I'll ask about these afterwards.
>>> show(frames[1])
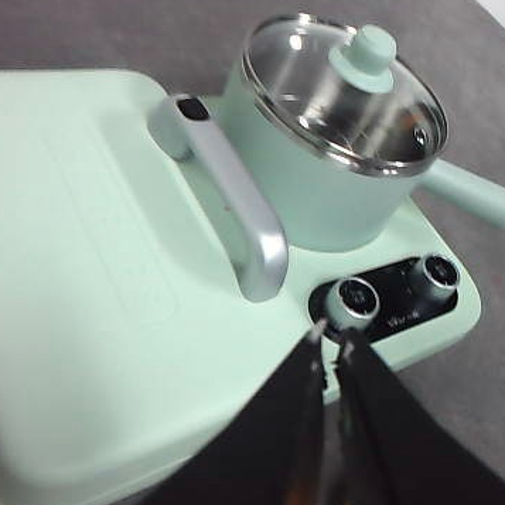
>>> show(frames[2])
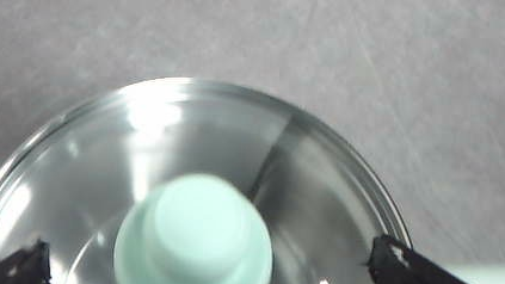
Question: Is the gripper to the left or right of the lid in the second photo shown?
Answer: Right.

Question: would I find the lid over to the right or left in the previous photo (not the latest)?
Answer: Right.

